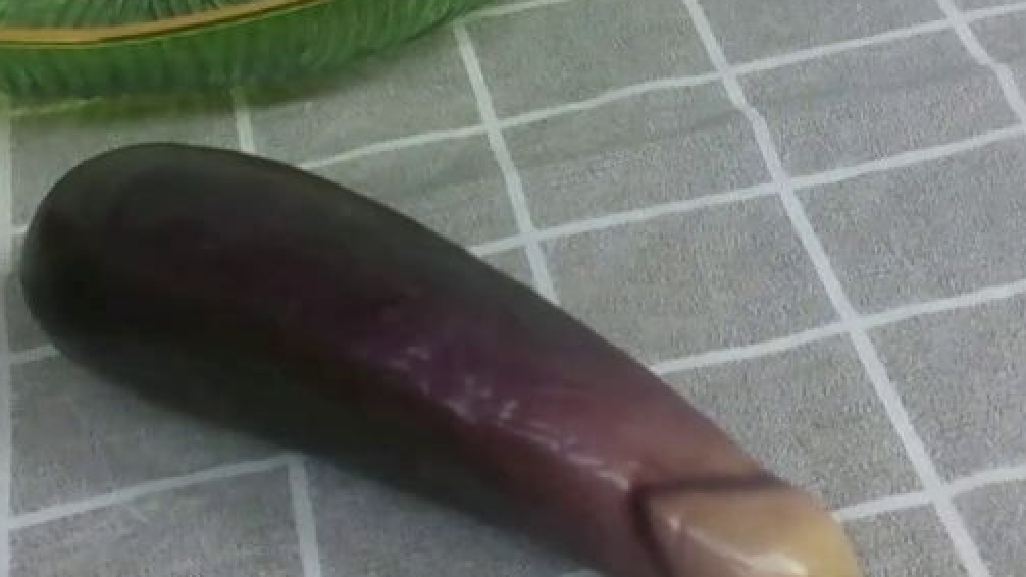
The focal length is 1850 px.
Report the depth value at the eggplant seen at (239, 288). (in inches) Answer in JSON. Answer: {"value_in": 11.1}
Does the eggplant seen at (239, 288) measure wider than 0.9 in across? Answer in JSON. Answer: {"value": true}
